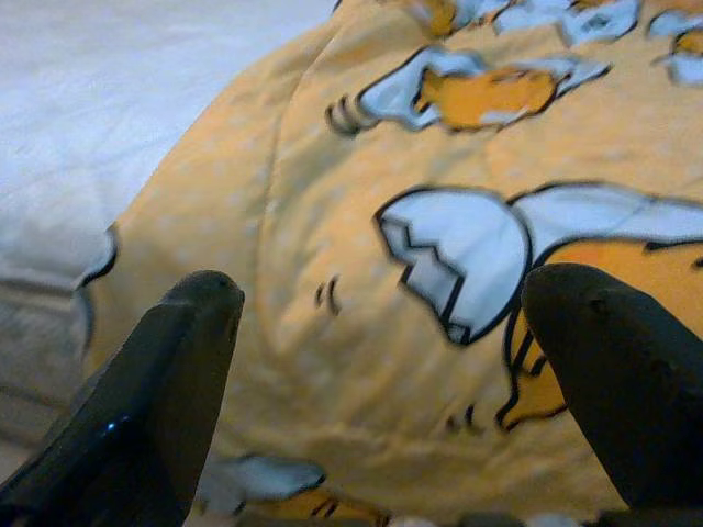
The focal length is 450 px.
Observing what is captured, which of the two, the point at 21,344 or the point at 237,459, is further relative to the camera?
the point at 21,344

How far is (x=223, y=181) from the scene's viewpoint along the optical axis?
321 mm

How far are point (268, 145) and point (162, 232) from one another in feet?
0.324

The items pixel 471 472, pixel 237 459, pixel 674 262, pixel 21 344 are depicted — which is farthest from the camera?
pixel 21 344

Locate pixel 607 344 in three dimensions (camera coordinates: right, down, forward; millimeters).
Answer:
(43, 14, 75)

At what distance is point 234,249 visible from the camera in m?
0.314

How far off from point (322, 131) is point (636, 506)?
12.27 inches

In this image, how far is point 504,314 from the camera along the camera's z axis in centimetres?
28.0

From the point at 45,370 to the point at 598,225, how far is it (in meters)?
0.568

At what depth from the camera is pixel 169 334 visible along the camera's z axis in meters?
0.071

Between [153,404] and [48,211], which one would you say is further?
[48,211]

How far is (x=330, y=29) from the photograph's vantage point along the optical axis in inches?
16.55

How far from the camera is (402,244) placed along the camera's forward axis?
0.985 feet

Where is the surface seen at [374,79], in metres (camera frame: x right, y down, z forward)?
(0.021, -0.159, 0.395)

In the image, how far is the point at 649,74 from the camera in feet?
1.390

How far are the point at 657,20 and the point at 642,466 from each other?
0.631m

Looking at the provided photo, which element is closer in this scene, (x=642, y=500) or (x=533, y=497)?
(x=642, y=500)

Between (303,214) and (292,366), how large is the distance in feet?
0.358

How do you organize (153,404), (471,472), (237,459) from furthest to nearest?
(237,459) > (471,472) > (153,404)

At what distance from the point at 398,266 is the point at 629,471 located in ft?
0.737

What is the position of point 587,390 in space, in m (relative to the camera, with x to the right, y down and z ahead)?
(0.044, 0.024, 0.083)

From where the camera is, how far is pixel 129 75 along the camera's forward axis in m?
0.577

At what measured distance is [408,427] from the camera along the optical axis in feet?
1.047
